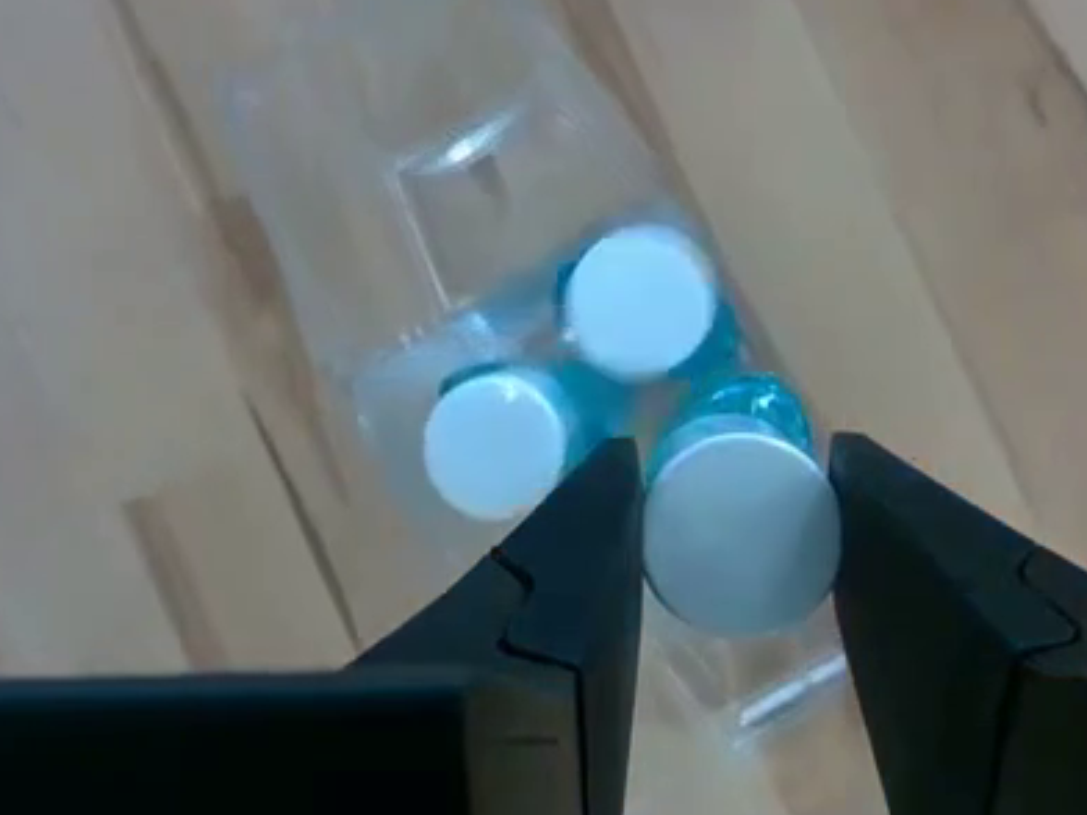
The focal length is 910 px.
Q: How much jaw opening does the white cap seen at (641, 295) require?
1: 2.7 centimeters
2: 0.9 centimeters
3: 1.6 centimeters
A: 1
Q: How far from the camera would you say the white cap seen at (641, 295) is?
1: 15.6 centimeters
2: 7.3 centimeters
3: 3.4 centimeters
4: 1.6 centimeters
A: 1
